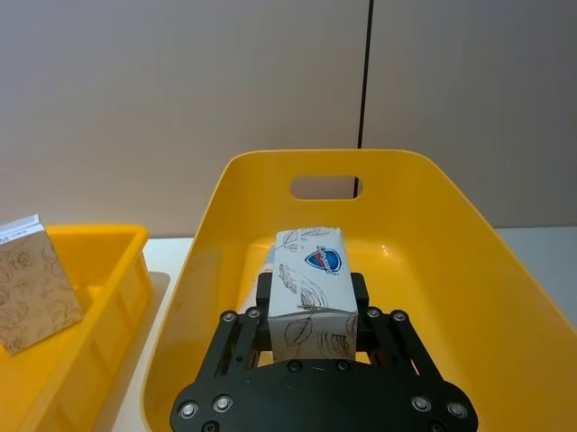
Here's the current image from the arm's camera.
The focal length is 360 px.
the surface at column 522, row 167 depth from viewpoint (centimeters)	40.7
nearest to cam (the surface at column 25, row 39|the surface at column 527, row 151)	surface at column 25, row 39
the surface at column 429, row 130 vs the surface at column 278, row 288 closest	surface at column 278, row 288
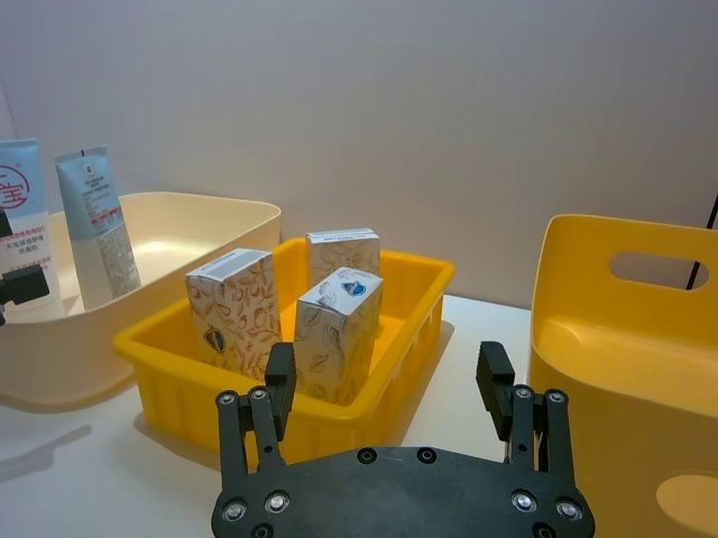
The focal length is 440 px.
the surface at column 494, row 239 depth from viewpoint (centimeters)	48.3
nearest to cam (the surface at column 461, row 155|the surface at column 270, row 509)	surface at column 270, row 509
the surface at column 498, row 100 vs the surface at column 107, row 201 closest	surface at column 107, row 201
